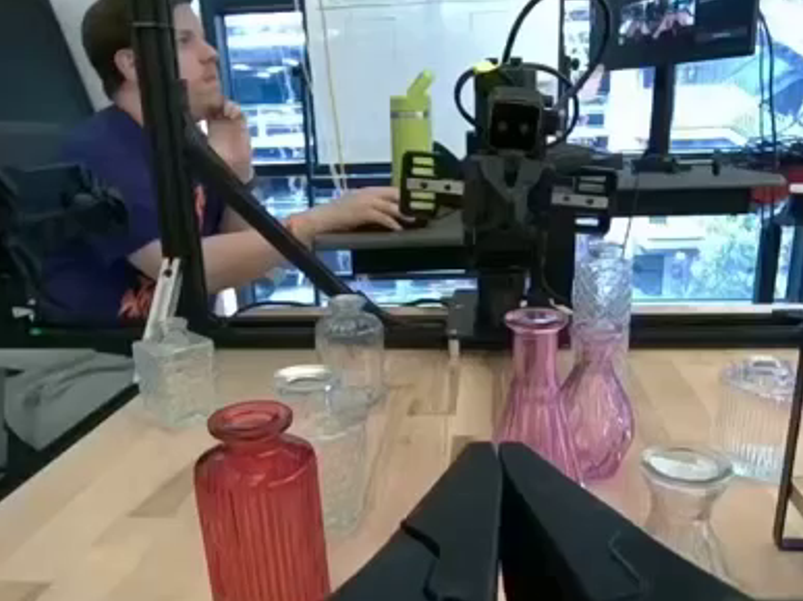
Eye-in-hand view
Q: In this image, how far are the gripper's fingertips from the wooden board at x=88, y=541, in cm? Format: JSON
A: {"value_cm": 40.9}
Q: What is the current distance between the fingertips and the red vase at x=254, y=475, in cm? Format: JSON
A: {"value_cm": 18.8}
